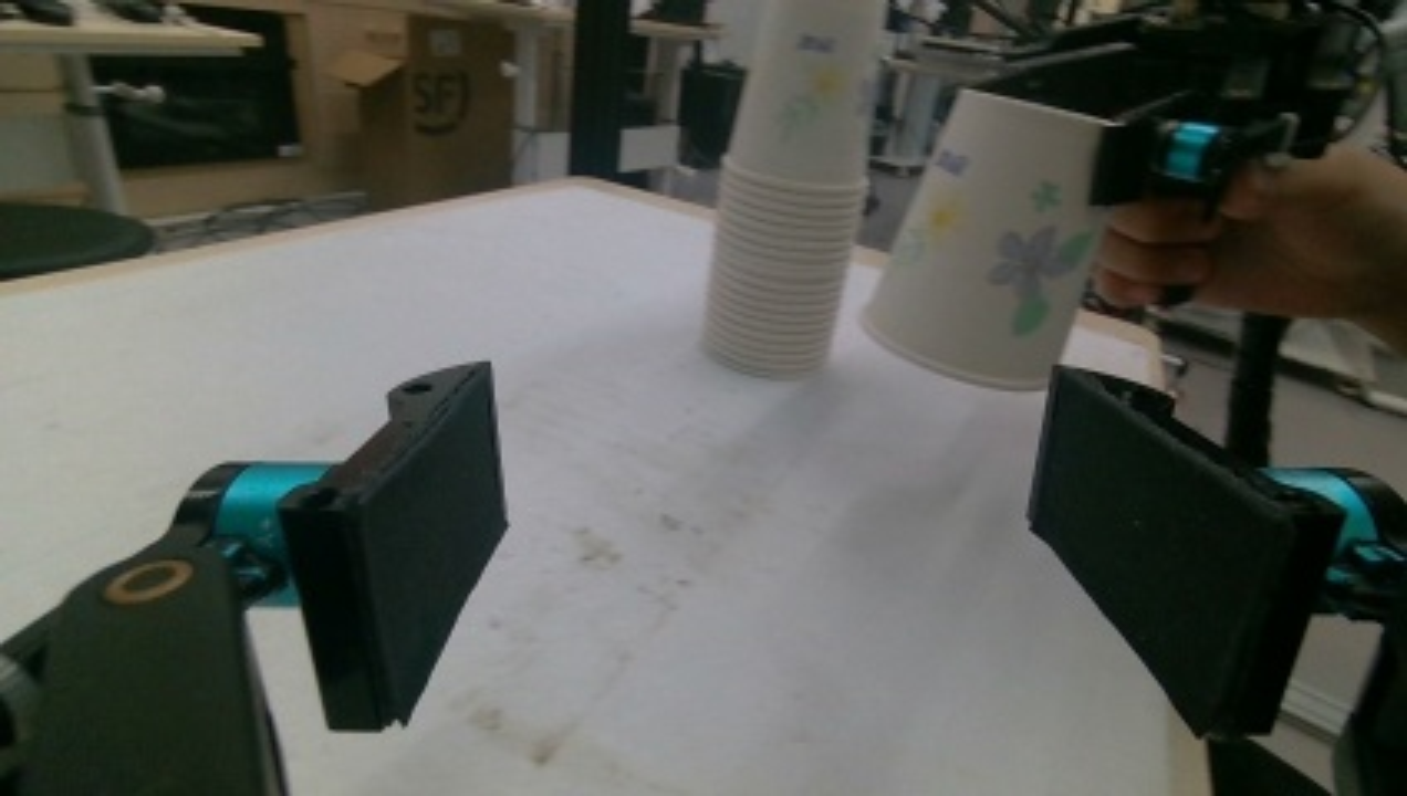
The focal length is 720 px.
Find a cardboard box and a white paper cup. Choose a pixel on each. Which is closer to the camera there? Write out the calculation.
Cardboard box: pixel (436, 91), depth ≈ 235.3 cm
White paper cup: pixel (980, 290), depth ≈ 22.0 cm
Depths: 22.0 < 235.3
Answer: white paper cup
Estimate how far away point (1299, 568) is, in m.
0.063
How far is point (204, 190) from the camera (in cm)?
228.6
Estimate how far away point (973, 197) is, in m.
0.215
